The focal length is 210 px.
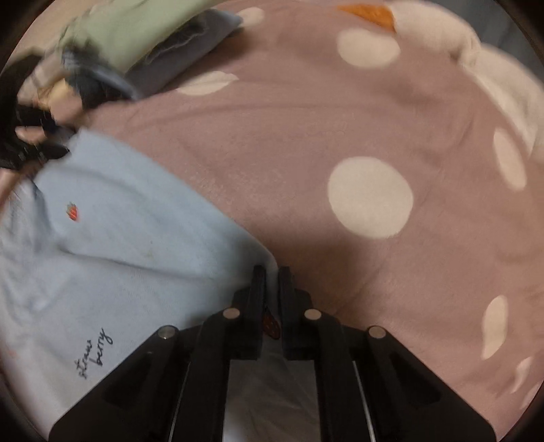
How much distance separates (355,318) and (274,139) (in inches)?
4.73

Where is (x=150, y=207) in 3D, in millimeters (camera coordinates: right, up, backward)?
(-70, 8, -103)

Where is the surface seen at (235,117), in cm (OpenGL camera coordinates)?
(-2.9, 7.8, -14.1)

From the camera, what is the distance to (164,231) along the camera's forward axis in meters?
0.100

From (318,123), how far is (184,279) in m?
0.137

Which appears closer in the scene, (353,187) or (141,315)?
(141,315)

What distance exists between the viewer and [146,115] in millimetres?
141

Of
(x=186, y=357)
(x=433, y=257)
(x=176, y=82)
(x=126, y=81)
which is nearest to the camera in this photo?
(x=186, y=357)

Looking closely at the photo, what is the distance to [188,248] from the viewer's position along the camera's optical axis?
0.099 m

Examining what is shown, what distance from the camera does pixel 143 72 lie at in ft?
0.449

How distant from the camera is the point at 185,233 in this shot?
0.101m

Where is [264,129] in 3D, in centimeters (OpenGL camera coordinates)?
(-0.6, 6.5, -13.7)

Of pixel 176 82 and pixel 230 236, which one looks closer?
pixel 230 236

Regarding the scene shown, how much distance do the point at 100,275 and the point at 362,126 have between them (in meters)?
0.209

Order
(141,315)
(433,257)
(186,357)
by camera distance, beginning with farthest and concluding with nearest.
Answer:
(433,257), (141,315), (186,357)

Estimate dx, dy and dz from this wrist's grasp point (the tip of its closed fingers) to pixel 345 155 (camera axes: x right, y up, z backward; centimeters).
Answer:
(4.8, 8.2, -0.2)

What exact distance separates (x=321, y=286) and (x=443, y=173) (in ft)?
0.444

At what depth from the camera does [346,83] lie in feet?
0.496

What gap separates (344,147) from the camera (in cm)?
13.4

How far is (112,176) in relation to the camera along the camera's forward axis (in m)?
0.109

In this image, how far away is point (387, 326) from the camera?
9.0 centimetres

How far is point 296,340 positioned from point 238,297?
33mm

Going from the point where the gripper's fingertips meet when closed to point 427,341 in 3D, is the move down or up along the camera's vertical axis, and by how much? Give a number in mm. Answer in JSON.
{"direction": "down", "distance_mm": 37}

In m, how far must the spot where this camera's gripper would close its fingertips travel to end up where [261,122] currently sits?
0.109

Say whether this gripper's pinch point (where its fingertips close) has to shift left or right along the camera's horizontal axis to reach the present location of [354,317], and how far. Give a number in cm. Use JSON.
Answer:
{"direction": "right", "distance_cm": 4.0}

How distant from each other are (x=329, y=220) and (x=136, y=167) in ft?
0.419

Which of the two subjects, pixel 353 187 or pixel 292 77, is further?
pixel 292 77
